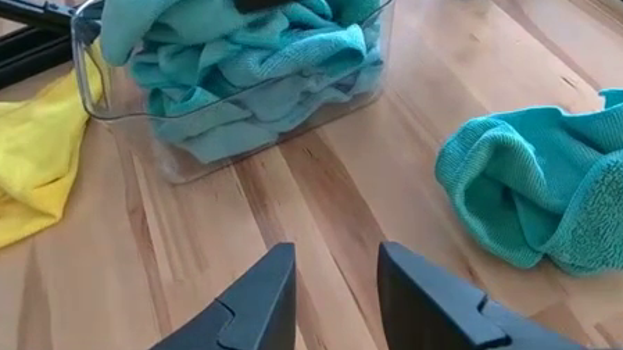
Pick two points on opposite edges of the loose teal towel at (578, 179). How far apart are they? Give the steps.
Actual size ~ 11.0 cm
Edges: (563, 109), (598, 272)
Size in the image = sqrt((598 - 563)**2 + (272 - 109)**2) = 167 px
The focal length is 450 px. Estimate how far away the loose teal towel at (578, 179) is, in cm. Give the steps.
Distance from the camera = focal length * actual size / size in the image = 450 * 11.0 / 167 = 29.6 cm
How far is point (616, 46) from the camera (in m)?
0.406
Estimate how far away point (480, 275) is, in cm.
32.0
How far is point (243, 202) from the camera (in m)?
0.389
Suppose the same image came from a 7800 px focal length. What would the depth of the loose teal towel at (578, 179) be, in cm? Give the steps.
Distance from the camera = focal length * actual size / size in the image = 7800 * 11.0 / 167 = 513.8 cm
